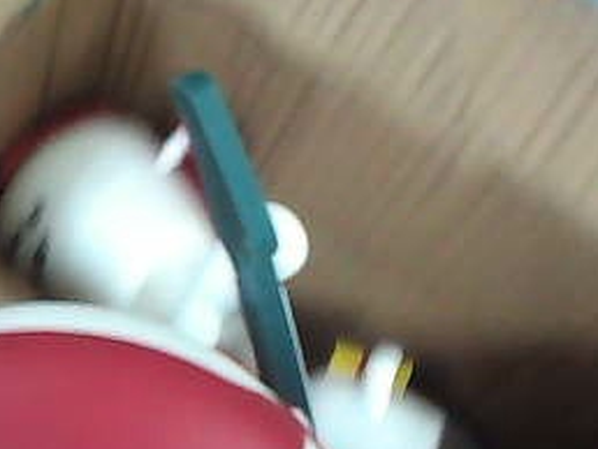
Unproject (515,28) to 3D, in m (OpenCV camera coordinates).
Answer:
(0.056, -0.051, 0.286)

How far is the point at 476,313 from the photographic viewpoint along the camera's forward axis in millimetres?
323

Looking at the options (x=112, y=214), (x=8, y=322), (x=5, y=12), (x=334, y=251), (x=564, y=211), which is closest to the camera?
(x=8, y=322)

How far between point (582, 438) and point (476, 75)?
11.3 cm

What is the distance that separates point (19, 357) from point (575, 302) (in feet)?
0.781

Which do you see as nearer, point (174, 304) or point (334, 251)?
point (174, 304)

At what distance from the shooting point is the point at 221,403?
87mm

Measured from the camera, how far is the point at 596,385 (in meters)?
0.316

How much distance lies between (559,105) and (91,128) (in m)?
0.139

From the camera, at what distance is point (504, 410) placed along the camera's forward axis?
34.7 centimetres

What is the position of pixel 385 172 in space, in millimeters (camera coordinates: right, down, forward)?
(24, -15, 301)

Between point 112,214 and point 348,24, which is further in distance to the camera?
point 112,214

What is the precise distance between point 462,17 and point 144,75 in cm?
9.9

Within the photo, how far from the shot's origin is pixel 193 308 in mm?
300

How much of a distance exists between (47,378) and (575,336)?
0.812 ft

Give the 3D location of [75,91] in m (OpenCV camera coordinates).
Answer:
(-0.072, -0.043, 0.333)

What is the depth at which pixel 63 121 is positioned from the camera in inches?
13.01

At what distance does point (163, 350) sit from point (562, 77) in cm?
21.8

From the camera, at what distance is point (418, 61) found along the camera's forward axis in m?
0.285

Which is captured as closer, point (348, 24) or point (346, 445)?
point (348, 24)

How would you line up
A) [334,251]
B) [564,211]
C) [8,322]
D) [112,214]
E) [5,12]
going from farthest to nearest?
[334,251] → [112,214] → [564,211] → [5,12] → [8,322]

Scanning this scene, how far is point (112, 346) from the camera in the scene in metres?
0.086

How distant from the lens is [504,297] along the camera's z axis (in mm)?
312
